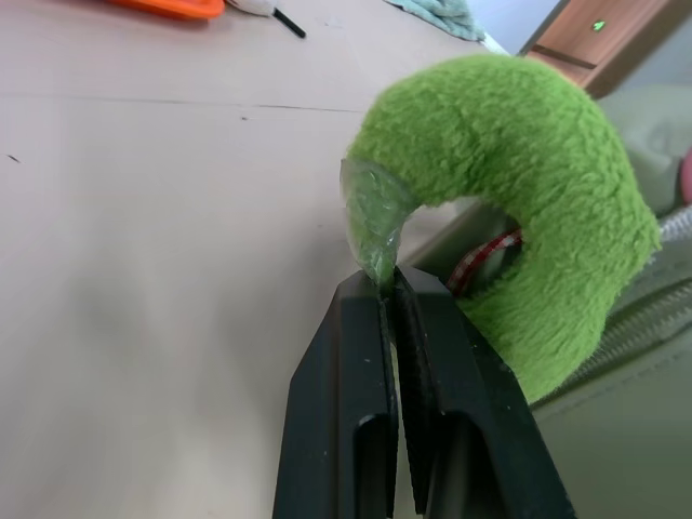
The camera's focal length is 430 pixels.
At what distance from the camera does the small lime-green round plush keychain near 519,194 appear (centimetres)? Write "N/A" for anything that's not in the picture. 8 cm
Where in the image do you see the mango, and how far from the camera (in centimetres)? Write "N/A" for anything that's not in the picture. N/A
